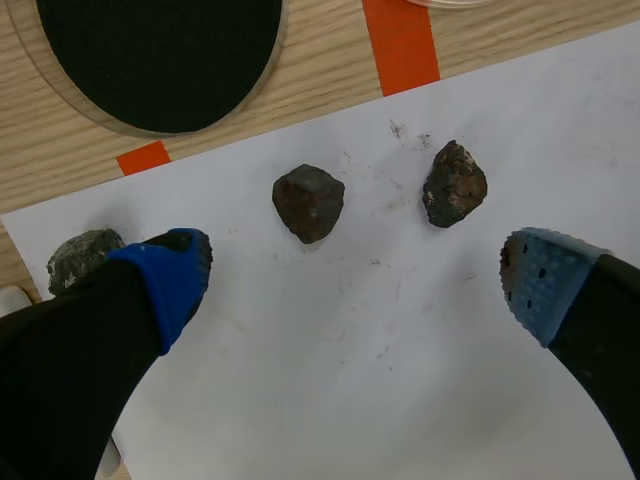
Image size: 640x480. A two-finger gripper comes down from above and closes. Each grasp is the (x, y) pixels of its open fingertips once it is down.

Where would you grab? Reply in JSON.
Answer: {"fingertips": [[249, 166], [363, 231]]}

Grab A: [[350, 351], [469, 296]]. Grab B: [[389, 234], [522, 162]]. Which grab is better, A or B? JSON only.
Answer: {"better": "B", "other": "misses"}

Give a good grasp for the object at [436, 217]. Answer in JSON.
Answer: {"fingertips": [[398, 164], [500, 209]]}

